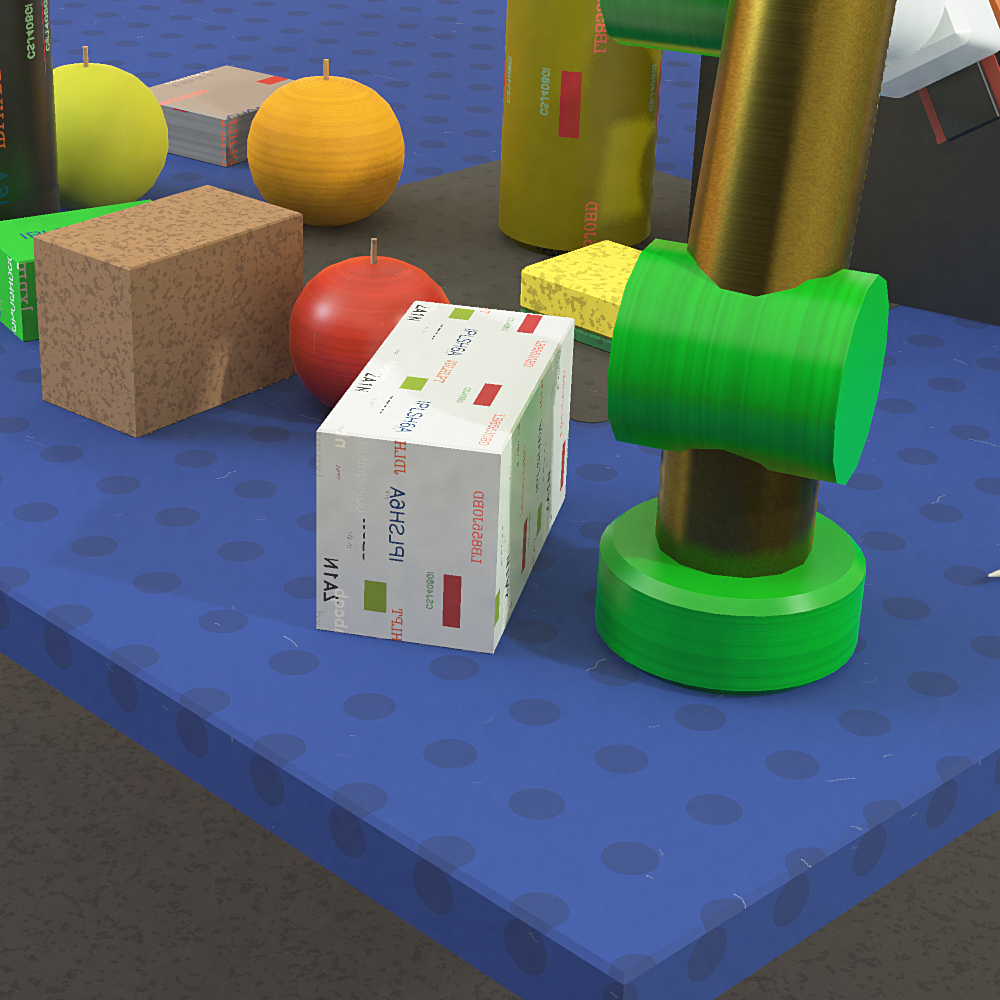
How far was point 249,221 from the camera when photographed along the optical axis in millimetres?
885

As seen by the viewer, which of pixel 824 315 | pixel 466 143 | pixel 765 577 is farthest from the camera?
pixel 466 143

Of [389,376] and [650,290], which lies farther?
[389,376]

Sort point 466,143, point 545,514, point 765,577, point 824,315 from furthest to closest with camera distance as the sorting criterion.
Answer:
point 466,143 → point 545,514 → point 765,577 → point 824,315

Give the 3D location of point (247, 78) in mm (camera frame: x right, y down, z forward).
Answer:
(-145, -242, 1253)

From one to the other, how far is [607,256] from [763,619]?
35.2 cm

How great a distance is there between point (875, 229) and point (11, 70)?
1.319 feet

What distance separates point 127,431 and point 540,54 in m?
0.299

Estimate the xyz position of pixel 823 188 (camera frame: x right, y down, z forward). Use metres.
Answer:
(0.098, -0.094, 0.660)

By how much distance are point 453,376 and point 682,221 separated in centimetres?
42.2

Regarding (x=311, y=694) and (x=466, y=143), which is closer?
(x=311, y=694)

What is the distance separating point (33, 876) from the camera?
175.8 centimetres

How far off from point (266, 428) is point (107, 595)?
15.1cm

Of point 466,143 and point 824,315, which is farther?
point 466,143

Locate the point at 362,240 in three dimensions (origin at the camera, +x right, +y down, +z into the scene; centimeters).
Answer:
(-6.8, -12.9, 108.6)

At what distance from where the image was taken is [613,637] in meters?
0.710

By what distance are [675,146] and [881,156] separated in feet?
0.873

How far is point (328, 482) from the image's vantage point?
70.0cm

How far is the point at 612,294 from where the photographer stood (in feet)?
3.123

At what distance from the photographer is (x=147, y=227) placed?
873 millimetres

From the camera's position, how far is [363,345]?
0.849 metres

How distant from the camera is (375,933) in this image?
5.599ft

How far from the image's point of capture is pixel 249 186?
1161mm
